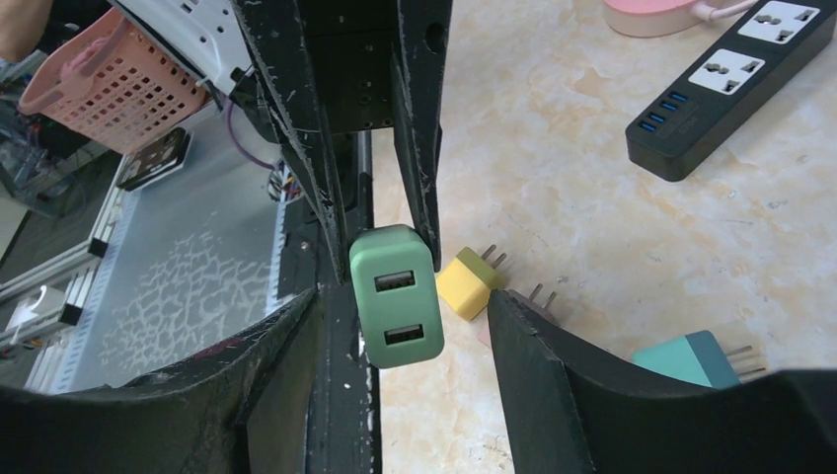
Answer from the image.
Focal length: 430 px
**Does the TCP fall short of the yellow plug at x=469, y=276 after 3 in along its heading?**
Yes.

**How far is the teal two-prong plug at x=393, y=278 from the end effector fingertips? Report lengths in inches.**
0.7

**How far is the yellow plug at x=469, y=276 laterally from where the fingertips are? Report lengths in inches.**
1.7 to the right

